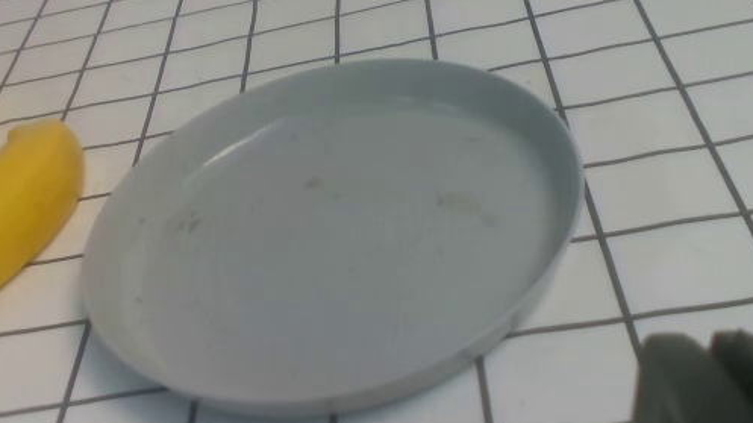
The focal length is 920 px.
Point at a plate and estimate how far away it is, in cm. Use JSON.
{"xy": [346, 231], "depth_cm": 35.9}
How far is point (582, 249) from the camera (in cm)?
32.6
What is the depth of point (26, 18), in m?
0.58
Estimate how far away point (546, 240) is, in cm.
32.7
